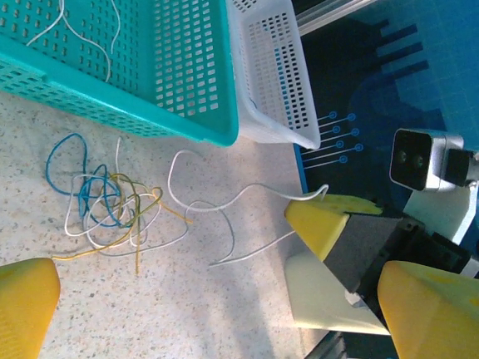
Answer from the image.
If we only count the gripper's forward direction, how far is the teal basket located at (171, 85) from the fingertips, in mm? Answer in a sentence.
The forward distance from the fingertips along the gripper's axis to the teal basket is 310 millimeters.
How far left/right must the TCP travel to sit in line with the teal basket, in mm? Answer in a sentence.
Compared with the fingertips, the teal basket sits off to the side by 55 millimeters to the left.
